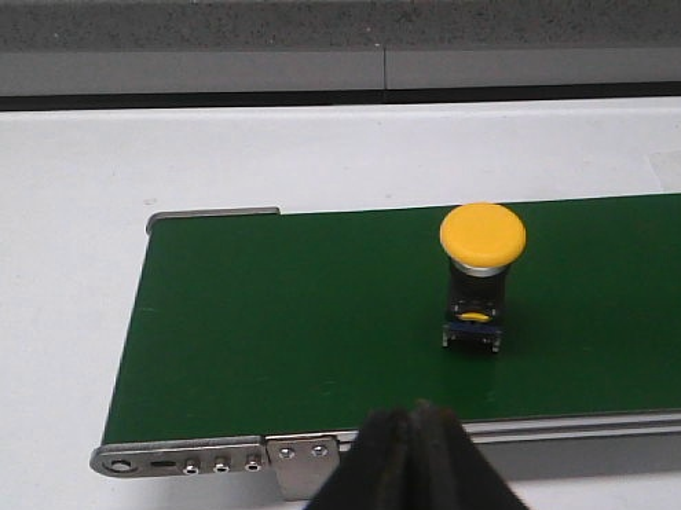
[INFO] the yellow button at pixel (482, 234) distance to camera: 29.2 cm.
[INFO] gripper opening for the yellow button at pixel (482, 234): 3.6 cm.
